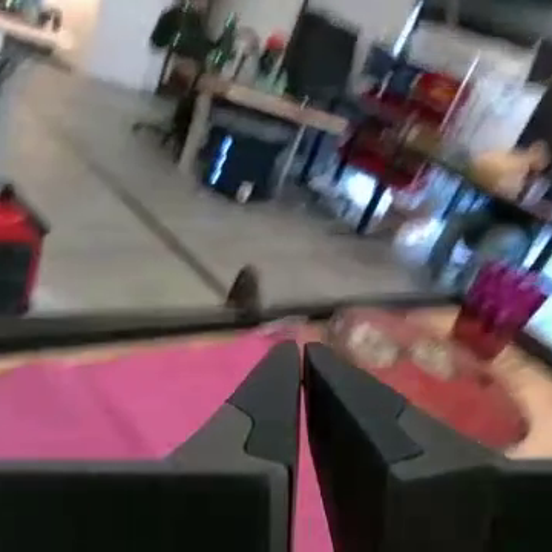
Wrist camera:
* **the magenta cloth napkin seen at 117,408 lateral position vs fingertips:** Left by 106 mm
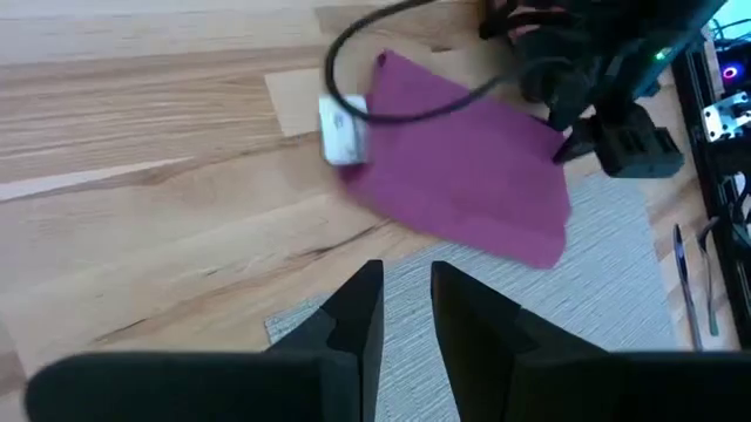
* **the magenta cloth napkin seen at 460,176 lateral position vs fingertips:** Right by 60 mm
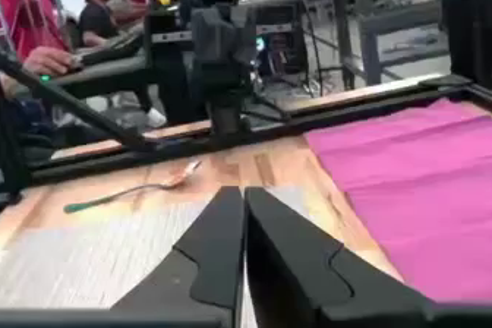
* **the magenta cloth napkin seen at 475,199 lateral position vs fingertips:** Right by 253 mm
